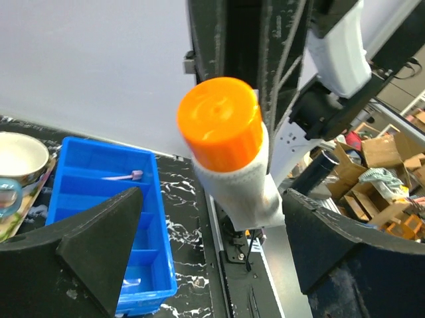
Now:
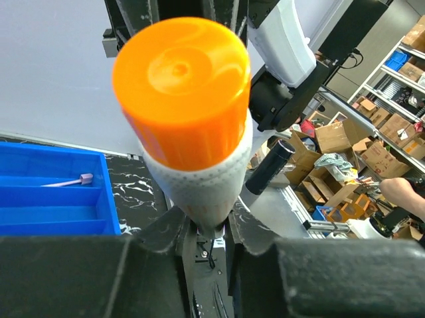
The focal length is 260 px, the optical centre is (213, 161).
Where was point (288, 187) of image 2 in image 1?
[329, 199]
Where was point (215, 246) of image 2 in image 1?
[252, 250]
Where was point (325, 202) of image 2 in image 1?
[368, 220]
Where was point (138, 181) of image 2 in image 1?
[182, 181]
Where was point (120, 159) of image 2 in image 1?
[167, 159]
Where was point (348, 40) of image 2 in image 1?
[405, 49]
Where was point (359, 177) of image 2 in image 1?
[410, 196]
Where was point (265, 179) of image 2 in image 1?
[306, 189]
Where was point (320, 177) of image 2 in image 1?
[365, 193]
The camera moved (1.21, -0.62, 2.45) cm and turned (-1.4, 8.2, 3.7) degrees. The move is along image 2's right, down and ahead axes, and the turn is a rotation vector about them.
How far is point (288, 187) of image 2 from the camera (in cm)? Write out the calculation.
Match in image 1: (329, 199)
Lens distortion: small
With the camera's turn undone = (329, 199) rotated by (1.4, -8.2, -3.7) degrees = (288, 185)
Shift in y = 185 − 187 = -2 px, too small to triangulate
Estimated depth ≈ 110.8 cm
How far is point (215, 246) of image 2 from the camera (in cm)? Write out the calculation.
Match in image 1: (252, 250)
Lens distortion: small
With the camera's turn undone = (252, 250) rotated by (1.4, -8.2, -3.7) degrees = (220, 240)
Shift in y = 240 − 246 = -6 px, too small to triangulate
Estimated depth ≈ 65.4 cm
